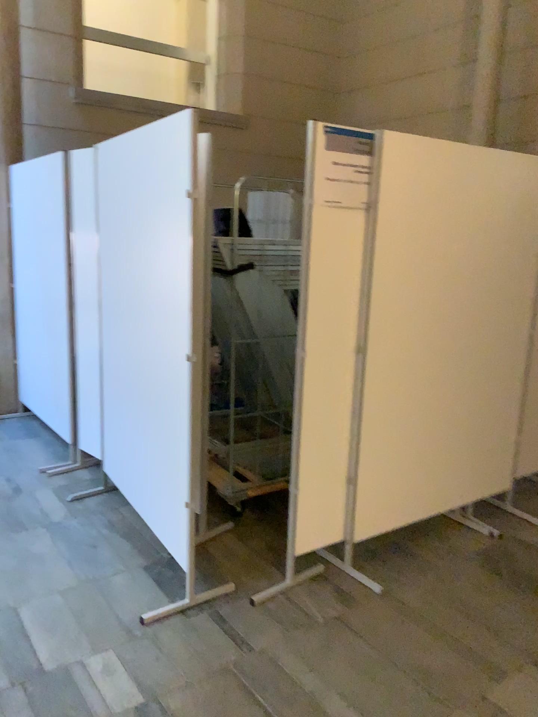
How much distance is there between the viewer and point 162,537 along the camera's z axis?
8.99ft

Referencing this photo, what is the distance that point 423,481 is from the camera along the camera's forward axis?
9.84 ft

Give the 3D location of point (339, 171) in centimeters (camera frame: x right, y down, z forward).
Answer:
(28, -71, 235)

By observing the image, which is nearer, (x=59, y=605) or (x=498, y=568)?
(x=59, y=605)

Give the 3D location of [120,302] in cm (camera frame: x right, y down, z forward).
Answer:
(-72, -24, 291)

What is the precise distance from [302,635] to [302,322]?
1219 mm

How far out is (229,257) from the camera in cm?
290

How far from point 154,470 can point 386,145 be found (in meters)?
1.73

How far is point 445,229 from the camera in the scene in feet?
8.97

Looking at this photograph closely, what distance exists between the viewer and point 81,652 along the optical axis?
2.15 metres

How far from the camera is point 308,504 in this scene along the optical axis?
261 cm

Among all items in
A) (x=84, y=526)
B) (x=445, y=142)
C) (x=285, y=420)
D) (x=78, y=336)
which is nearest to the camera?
(x=445, y=142)

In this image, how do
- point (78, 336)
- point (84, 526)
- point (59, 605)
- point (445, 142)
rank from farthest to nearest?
point (78, 336)
point (84, 526)
point (445, 142)
point (59, 605)

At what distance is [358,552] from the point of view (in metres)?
2.90

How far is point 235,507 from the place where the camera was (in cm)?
322

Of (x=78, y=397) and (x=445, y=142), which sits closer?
(x=445, y=142)

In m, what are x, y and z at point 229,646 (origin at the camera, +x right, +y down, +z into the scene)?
(-0.14, 1.10, 2.21)

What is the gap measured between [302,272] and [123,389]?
118 cm

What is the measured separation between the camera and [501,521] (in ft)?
10.7

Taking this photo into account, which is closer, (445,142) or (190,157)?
(190,157)

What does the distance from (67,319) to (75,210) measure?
665 millimetres

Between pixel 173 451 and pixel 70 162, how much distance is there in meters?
1.92

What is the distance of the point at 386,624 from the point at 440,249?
163 cm
